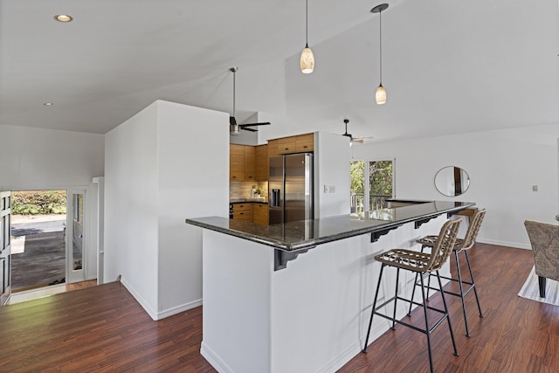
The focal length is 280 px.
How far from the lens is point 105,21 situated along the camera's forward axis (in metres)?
2.10

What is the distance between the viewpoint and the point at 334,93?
17.0ft

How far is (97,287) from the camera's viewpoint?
3.52 meters

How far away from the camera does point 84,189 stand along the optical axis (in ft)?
19.2

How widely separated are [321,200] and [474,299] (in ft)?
7.55

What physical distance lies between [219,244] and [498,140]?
638 cm

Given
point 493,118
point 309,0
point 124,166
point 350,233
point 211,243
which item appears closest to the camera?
point 350,233

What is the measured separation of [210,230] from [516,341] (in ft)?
8.86

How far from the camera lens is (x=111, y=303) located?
3086 millimetres

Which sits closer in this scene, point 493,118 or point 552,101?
point 552,101

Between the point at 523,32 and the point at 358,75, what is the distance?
2010 mm

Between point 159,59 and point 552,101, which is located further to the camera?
point 552,101

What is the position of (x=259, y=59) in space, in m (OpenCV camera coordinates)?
(-0.27, -1.76, 3.91)

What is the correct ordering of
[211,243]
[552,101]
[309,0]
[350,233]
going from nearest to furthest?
[350,233] < [211,243] < [309,0] < [552,101]

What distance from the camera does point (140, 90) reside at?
13.0 feet

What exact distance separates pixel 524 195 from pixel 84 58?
7.36m

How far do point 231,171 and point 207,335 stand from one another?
459 centimetres

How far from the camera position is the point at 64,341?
2.35 meters

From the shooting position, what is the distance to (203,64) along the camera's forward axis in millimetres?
3557

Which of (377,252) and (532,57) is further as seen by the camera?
(532,57)

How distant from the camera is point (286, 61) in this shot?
4699 mm

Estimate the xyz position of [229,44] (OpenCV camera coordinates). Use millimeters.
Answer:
(-556, -1566, 3113)

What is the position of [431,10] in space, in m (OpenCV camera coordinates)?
(1.66, -1.92, 3.05)
